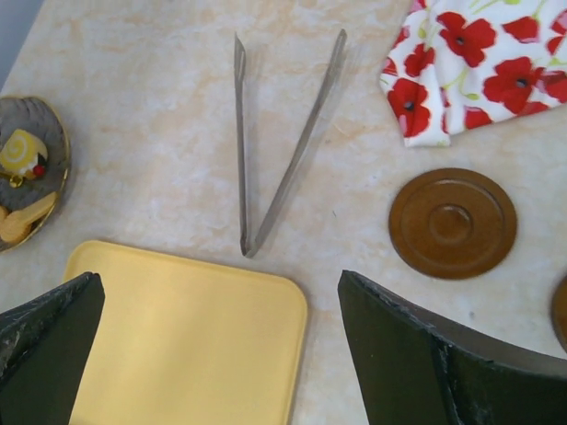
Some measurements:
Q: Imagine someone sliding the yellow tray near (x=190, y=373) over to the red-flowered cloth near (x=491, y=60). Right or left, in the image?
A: right
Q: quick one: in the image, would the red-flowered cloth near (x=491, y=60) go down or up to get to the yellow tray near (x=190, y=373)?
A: down
